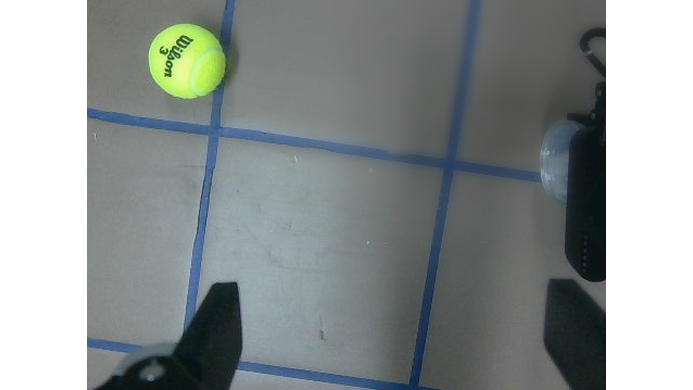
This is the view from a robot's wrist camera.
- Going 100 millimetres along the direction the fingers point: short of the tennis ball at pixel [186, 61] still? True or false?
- true
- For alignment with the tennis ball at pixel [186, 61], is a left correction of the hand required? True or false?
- true
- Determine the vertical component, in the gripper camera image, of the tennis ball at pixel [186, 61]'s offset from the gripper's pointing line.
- It's 72 millimetres up.
